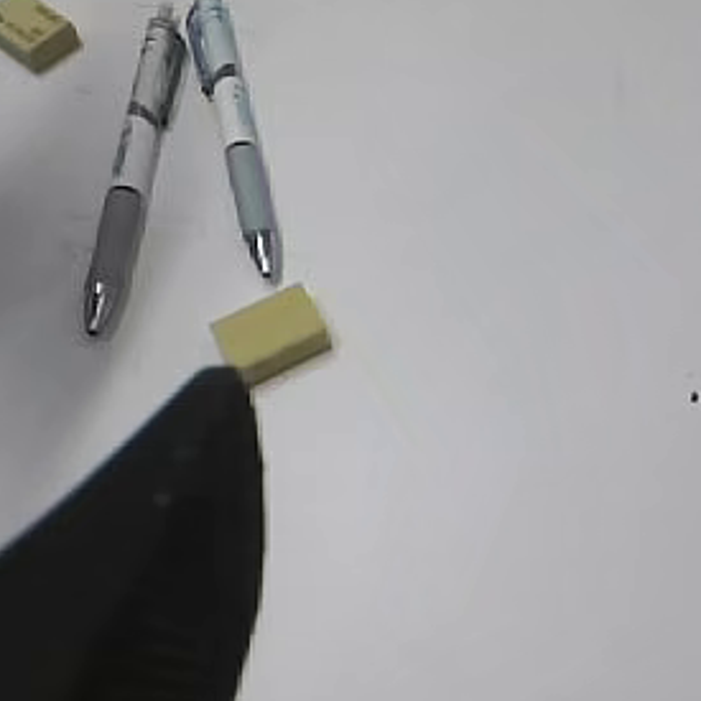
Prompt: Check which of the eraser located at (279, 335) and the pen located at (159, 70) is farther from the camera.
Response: the pen

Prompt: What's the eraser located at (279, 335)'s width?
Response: 0.029 m

